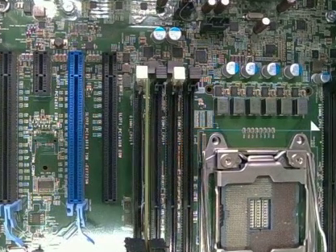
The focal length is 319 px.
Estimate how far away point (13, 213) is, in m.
0.191
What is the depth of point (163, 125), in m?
0.200
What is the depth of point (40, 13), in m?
0.196
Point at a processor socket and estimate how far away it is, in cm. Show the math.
Position in the image: (260, 211)
Edges: (200, 211), (318, 213)
Size in pixels = √((318 − 200)² + (213 − 211)²) = 118 px
True size ≈ 7.8 cm
Depth = focal length × true size / size in pixels = 319 × 7.8 / 118 = 21.1 cm
